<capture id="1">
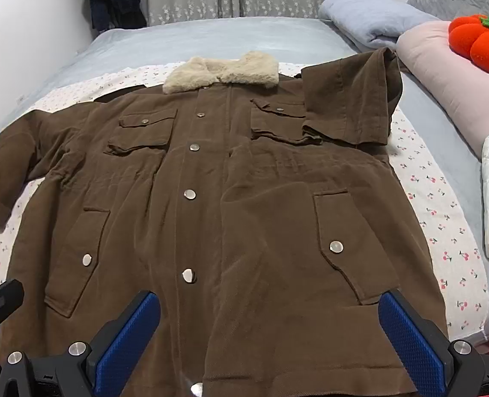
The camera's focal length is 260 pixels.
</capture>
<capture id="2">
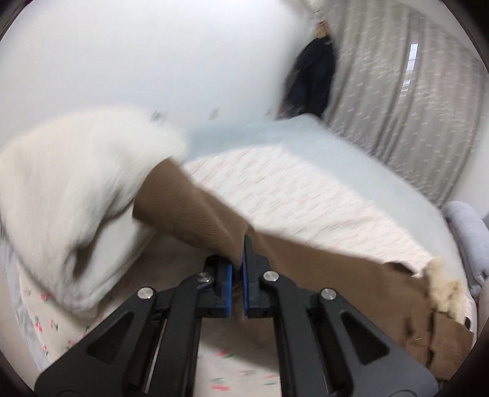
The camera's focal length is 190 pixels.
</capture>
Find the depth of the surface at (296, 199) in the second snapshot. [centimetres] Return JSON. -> {"estimate_cm": 40.5}
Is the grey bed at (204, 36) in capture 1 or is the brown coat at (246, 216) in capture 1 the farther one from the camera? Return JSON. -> {"estimate": "grey bed"}
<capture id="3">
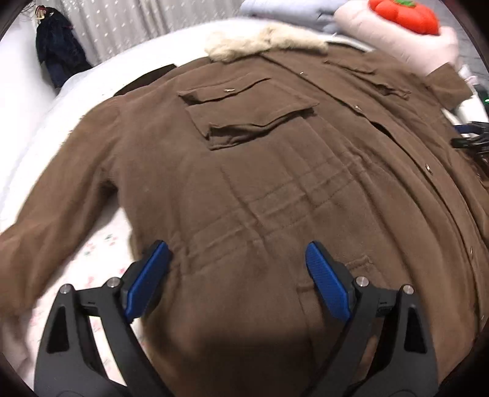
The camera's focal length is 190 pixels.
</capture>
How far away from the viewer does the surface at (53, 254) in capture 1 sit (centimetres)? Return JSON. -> {"estimate_cm": 27.5}
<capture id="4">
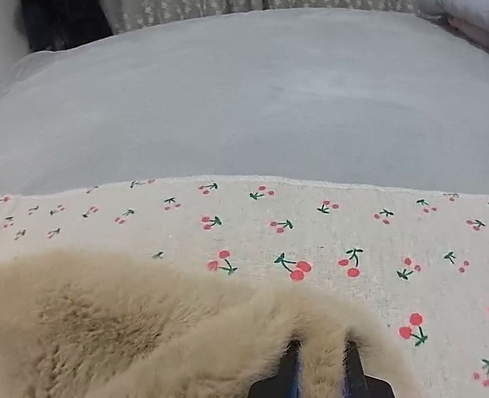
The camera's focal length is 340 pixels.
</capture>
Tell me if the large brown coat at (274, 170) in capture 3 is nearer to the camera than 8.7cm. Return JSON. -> {"estimate": false}
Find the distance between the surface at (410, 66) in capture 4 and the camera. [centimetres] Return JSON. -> {"estimate_cm": 42.3}
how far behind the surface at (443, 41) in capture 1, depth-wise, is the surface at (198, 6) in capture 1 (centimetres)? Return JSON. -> {"estimate_cm": 143.1}
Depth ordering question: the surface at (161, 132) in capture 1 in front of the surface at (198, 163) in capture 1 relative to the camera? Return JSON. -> {"estimate": false}
